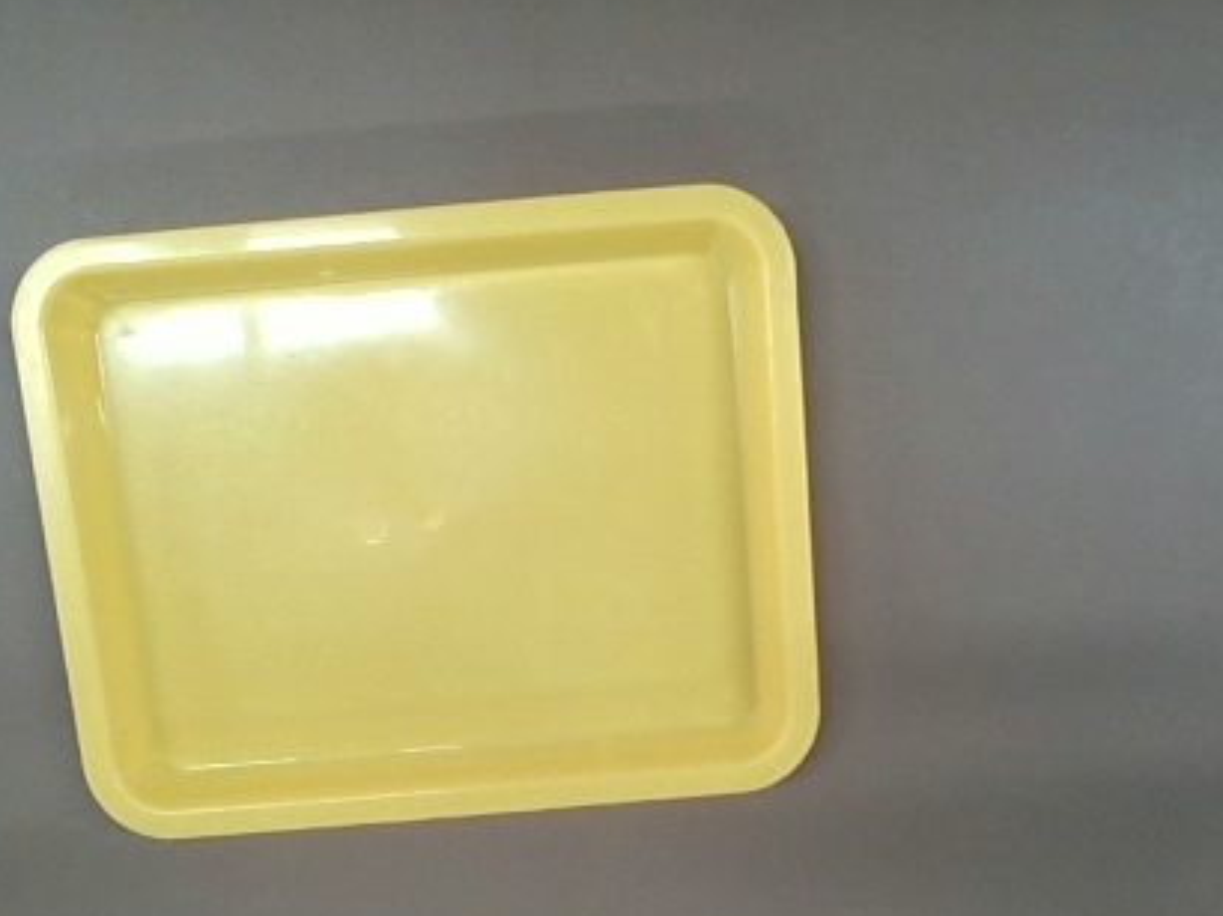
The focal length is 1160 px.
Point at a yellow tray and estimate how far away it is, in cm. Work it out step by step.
Location: (431, 529)
Edges: (50, 546), (805, 480)
Size in the image = √((805 - 50)² + (546 - 480)²) = 758 px
Real size ≈ 33.1 cm
Distance from the camera = focal length × real size / size in the image = 1160 × 33.1 / 758 = 50.7 cm
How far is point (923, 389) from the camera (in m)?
0.521
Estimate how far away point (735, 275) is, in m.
0.505
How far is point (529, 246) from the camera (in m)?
0.499
